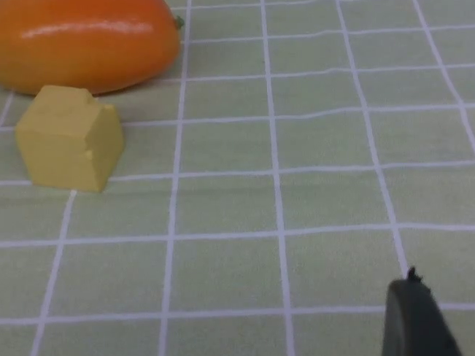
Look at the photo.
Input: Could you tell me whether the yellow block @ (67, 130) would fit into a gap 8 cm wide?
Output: yes
